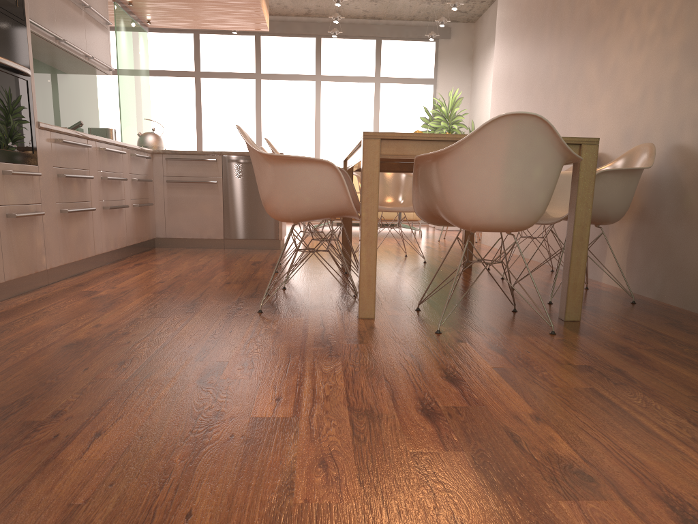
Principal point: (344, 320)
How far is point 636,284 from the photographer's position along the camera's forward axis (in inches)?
142

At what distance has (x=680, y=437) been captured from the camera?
4.75ft

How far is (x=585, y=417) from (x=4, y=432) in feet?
4.69

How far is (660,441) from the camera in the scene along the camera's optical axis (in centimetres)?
143

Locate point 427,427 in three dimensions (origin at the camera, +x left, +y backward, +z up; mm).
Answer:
(-202, -1478, -263)

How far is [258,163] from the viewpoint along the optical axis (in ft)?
9.02

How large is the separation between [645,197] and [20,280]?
11.5 feet

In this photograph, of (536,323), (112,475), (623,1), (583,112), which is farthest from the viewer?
(583,112)

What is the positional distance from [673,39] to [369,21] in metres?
7.85

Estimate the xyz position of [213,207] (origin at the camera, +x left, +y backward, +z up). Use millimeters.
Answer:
(1234, -5672, 1068)

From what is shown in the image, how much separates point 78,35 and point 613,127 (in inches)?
156

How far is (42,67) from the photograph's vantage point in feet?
16.0

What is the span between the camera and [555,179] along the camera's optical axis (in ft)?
7.92

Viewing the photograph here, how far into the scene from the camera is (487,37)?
9.45 metres

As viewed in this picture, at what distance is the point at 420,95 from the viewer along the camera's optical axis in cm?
1042

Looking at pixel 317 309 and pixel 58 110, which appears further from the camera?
pixel 58 110

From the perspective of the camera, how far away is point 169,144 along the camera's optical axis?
10.4 metres

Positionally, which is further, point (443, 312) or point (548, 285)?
point (548, 285)

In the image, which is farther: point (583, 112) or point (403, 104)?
point (403, 104)

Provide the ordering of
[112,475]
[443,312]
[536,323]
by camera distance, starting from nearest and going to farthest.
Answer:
[112,475]
[443,312]
[536,323]

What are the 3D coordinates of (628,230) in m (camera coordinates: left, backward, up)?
(-1.75, -3.70, 0.55)

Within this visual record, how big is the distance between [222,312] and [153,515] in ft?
5.92

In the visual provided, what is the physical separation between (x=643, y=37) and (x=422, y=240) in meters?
3.88
